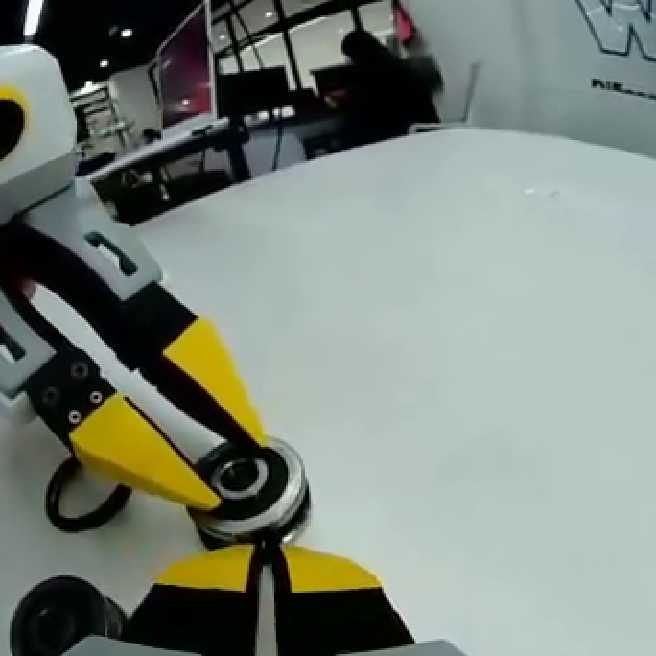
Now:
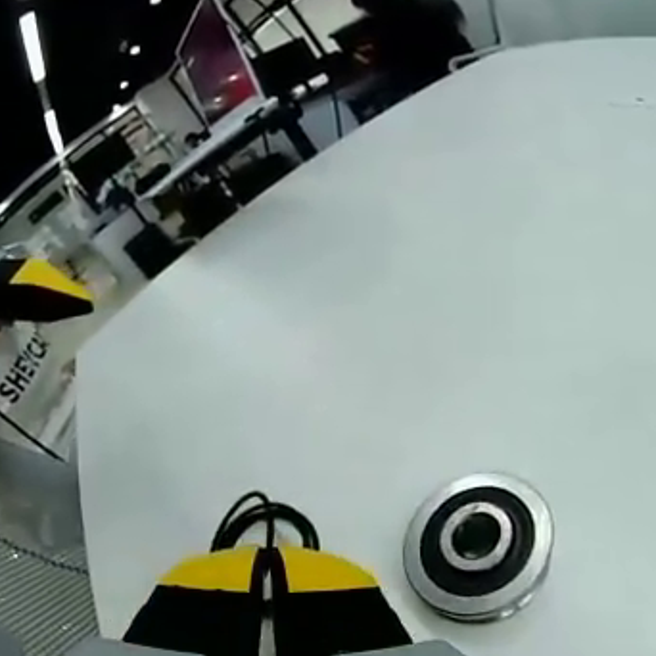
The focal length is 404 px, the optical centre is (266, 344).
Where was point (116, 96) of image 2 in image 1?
[92, 73]
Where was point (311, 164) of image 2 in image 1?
[241, 187]
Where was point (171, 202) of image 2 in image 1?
[107, 191]
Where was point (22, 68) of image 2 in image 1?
[18, 17]
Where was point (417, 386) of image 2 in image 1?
[254, 383]
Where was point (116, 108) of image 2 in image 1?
[88, 84]
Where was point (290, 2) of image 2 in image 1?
[287, 30]
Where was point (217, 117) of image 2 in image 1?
[173, 122]
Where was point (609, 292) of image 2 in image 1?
[446, 341]
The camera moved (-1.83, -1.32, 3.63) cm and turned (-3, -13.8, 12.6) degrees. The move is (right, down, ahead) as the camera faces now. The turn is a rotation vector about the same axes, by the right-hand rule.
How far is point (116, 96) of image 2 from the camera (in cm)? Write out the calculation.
Match in image 1: (92, 73)
Lens distortion: too large to triangulate
Estimated depth ≈ 398.4 cm
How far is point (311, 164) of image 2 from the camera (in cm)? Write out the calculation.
Match in image 1: (241, 187)
Lens distortion: too large to triangulate
Estimated depth ≈ 59.5 cm
